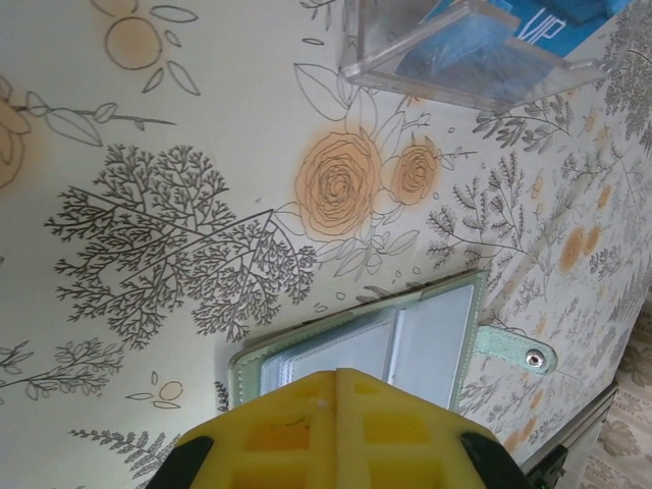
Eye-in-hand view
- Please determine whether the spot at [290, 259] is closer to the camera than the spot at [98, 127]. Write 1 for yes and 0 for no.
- 0
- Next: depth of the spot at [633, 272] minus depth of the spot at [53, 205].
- 38.2 centimetres
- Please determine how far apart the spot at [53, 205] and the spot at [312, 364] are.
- 10.0 centimetres
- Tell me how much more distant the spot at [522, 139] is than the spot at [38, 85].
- 13.2 centimetres
